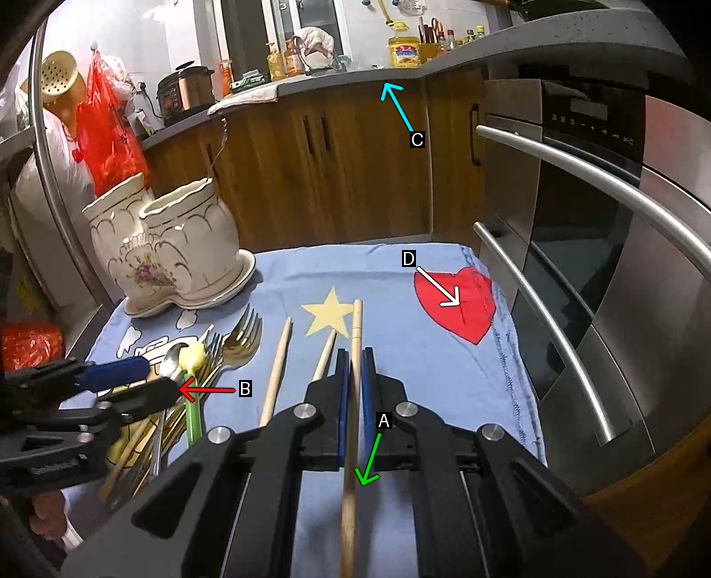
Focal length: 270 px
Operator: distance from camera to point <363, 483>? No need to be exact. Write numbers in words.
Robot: five inches
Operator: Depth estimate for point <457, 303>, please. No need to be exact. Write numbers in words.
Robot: eight inches
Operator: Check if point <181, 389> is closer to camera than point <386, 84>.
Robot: yes
